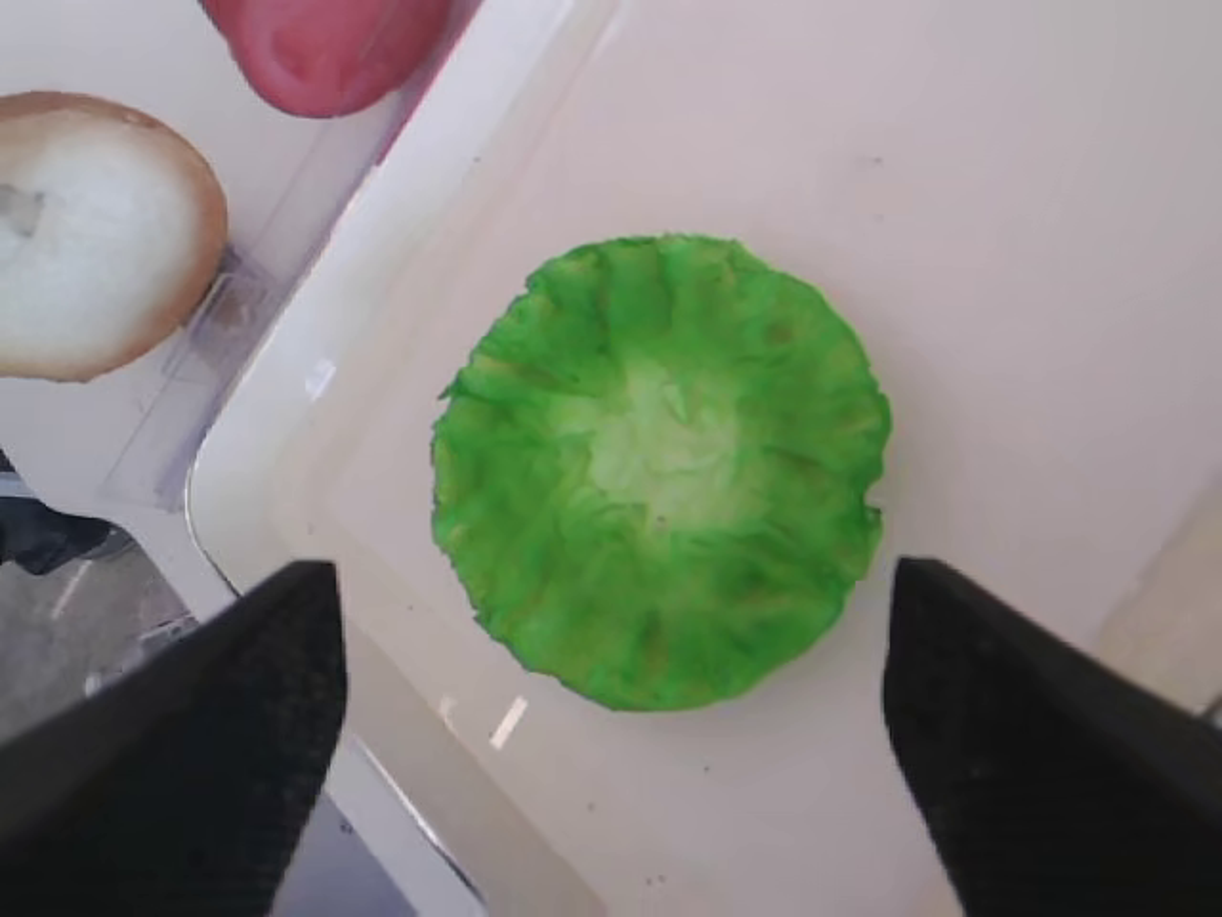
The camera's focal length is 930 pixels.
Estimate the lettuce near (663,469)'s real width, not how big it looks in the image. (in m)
0.117 meters
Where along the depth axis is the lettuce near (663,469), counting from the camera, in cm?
23.4 centimeters
